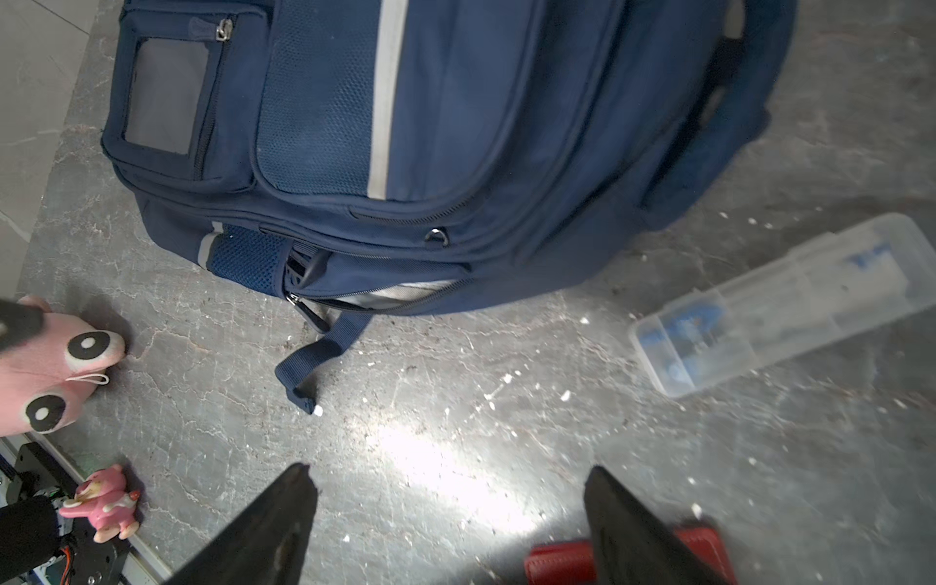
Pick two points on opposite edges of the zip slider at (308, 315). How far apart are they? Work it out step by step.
Actual size ≈ 4.0 cm
Opposite edges: (286, 295), (327, 332)
Size in pixels = √((327 - 286)² + (332 - 295)²) = 55 px
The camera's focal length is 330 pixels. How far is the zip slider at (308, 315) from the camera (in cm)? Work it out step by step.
Depth = focal length × actual size / size in pixels = 330 × 4.0 / 55 = 24.0 cm
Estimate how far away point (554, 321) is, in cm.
21.0
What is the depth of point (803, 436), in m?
0.169
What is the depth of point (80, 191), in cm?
39.2
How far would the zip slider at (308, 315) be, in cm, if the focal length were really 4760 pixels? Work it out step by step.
Depth = focal length × actual size / size in pixels = 4760 × 4.0 / 55 = 346.2 cm
